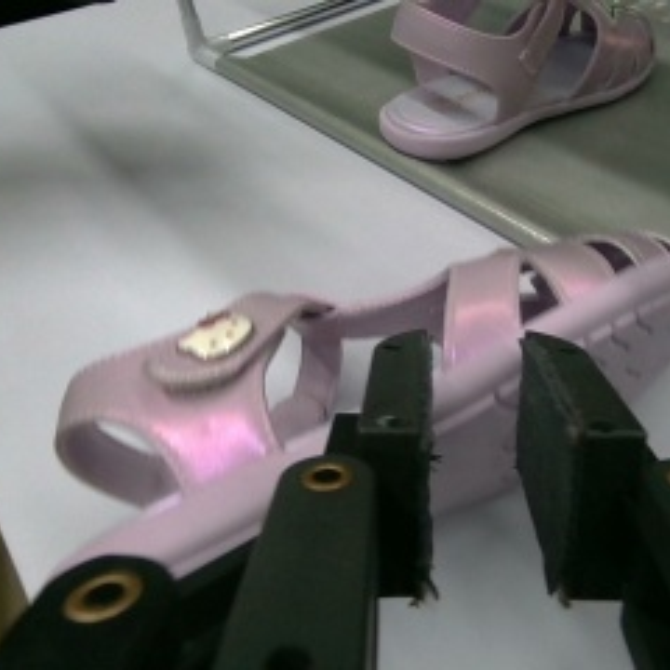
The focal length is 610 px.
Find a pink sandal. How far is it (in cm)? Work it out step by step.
Pixel: (570, 60)
Endpoints: (417, 79), (643, 79)
Size in the image = 643 − 417 = 226 px
Physical size ≈ 12.4 cm
Depth = focal length × physical size / size in the image = 610 × 12.4 / 226 = 33.5 cm
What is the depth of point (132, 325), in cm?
23.6
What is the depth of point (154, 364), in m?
0.135
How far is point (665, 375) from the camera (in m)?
0.203
